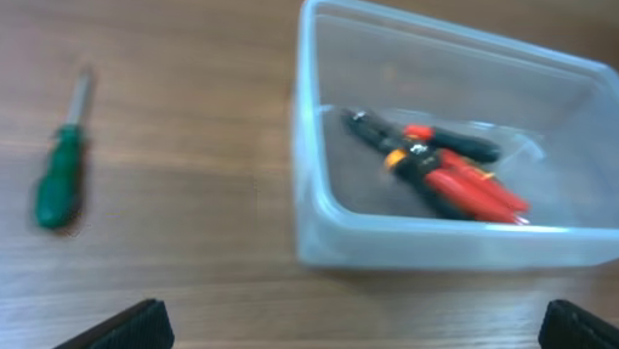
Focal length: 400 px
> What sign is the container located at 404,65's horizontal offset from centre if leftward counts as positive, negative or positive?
negative
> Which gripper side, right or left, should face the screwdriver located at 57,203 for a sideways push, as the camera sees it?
left
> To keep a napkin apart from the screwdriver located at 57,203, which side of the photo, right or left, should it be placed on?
right
